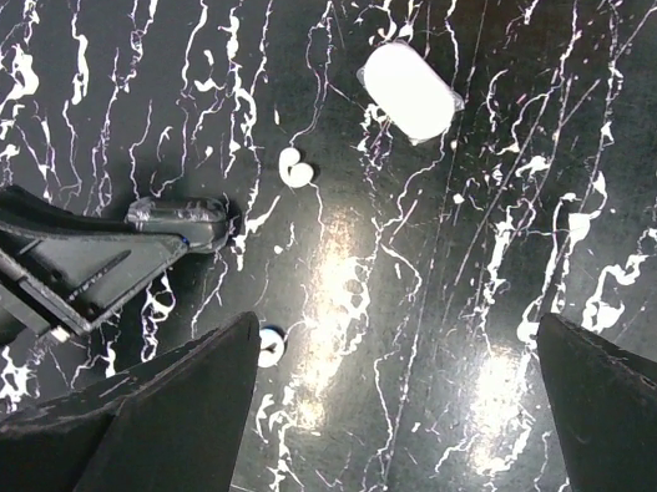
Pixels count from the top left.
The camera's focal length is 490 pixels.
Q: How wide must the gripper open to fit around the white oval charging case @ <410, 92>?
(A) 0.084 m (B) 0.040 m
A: B
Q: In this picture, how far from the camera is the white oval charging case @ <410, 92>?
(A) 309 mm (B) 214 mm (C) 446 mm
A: A
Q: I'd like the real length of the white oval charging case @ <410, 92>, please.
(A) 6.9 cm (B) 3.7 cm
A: A
